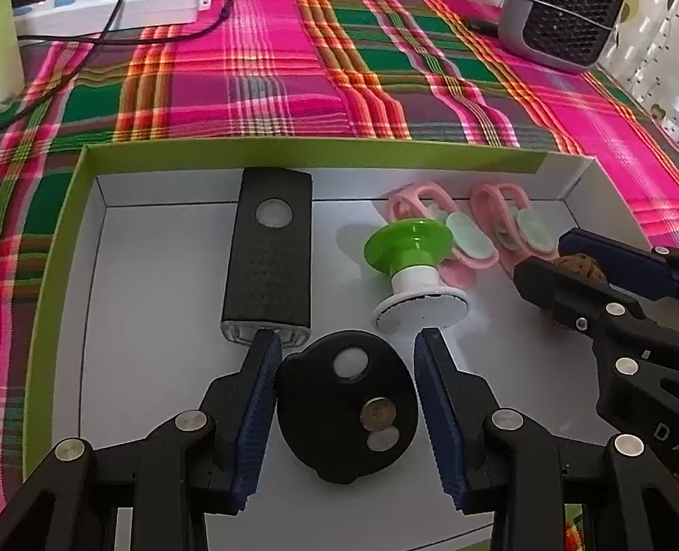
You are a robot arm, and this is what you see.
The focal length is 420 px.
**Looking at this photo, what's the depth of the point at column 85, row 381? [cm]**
11.8 cm

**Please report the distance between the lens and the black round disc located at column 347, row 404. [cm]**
10.8 cm

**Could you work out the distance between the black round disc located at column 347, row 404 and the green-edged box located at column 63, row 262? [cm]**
9.8 cm

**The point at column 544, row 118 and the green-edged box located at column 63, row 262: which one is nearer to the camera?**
the green-edged box located at column 63, row 262

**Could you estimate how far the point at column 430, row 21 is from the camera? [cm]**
32.5 cm

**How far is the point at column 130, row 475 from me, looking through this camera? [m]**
0.068 m

